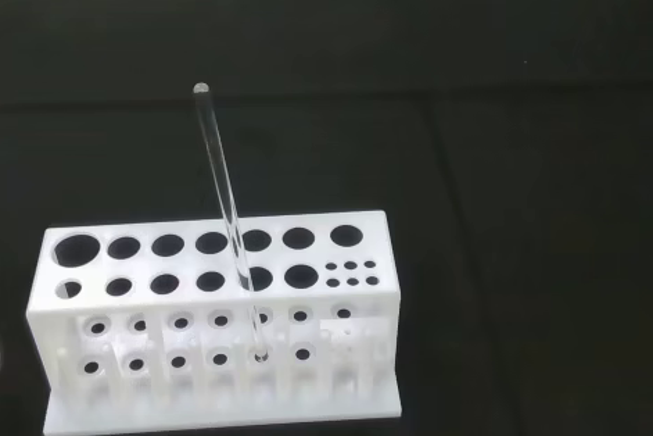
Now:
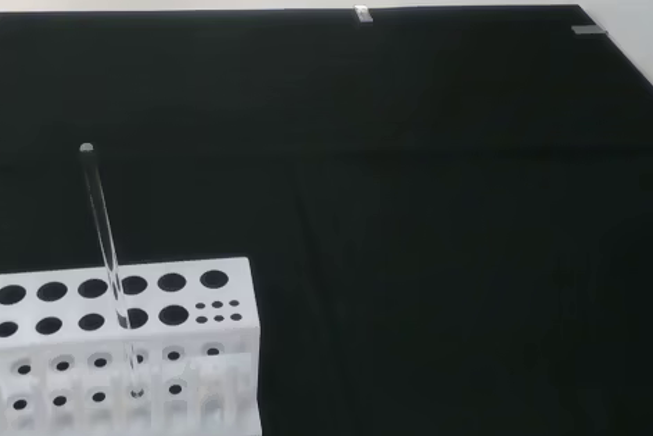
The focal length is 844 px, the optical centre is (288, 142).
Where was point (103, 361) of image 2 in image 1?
[224, 319]
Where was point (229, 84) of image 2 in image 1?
[357, 10]
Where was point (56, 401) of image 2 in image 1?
[174, 363]
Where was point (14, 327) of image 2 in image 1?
[128, 284]
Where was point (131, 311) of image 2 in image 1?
[253, 270]
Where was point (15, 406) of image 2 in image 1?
[132, 366]
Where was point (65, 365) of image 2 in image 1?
[184, 323]
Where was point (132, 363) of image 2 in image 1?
[255, 324]
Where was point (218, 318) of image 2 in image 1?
[351, 282]
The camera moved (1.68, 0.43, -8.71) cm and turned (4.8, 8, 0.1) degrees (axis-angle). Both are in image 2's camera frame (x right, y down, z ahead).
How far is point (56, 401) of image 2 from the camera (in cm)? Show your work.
Match in image 1: (174, 363)
Lens distortion: small
Corrected for the turn = (174, 363) rotated by (-4.8, -8, -0.1) degrees = (47, 449)
Shift in y = 449 − 401 = 48 px
Pixels from centre = 449 − 142 = 307 px
Depth = (focal length × move down − pixels from centre × move ahead) ÷ shift = (844 × 0.43 − 307 × (-8.71)) ÷ 48 = (362.92 − (-2673.97)) ÷ 48 = 3036.89 ÷ 48 = 63.3 cm
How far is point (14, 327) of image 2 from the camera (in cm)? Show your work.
Match in image 1: (128, 284)
Lens distortion: small
Corrected for the turn = (128, 284) rotated by (-4.8, -8, -0.1) degrees = (-2, 365)
Shift in y = 365 − 327 = 38 px
Pixels from centre = 365 − 142 = 223 px
Depth = (focal length × move down − pixels from centre × move ahead) ÷ shift = (844 × 0.43 − 223 × (-8.71)) ÷ 38 = (362.92 − (-1942.33)) ÷ 38 = 2305.25 ÷ 38 = 60.7 cm
